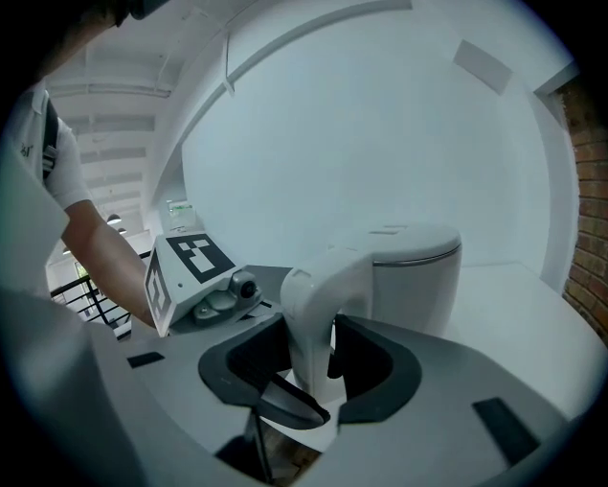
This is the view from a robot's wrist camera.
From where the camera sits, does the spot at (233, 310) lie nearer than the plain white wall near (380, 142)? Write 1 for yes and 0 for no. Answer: 1
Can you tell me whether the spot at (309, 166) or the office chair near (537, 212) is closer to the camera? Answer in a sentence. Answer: I don't see the office chair anywhere in the frame.
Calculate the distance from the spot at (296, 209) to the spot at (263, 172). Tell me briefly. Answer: roughly 11.2 inches
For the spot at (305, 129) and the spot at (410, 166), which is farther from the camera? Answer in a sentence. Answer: The spot at (305, 129) is further.
